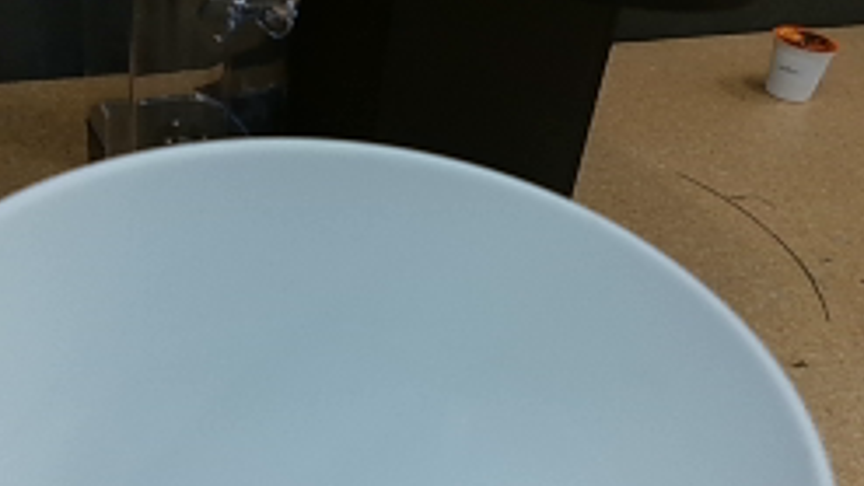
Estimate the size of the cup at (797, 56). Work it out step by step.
Real size ≈ 5.5 cm
Edges: (777, 97), (810, 31)
Size in pixels = √((810 − 777)² + (97 − 31)²) = 74 px
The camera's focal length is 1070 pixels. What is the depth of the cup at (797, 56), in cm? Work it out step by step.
Distance = focal length × real size ÷ size in pixels = 1070 × 5.5 ÷ 74 = 79.5 cm
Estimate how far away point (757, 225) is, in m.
0.654
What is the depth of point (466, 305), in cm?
11.5
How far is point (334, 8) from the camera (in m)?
0.464
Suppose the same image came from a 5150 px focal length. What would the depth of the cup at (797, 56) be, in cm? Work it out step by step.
Distance = focal length × real size ÷ size in pixels = 5150 × 5.5 ÷ 74 = 382.8 cm
